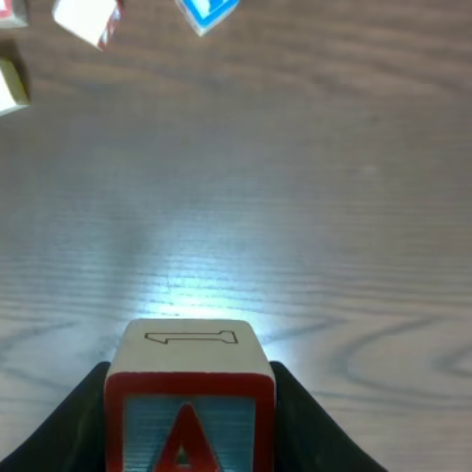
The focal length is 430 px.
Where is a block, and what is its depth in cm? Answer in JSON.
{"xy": [189, 386], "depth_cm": 7.0}
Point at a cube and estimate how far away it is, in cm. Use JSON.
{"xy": [91, 25], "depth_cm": 26.0}
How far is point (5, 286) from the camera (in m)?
0.34
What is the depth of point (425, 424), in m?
0.39
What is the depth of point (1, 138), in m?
0.31
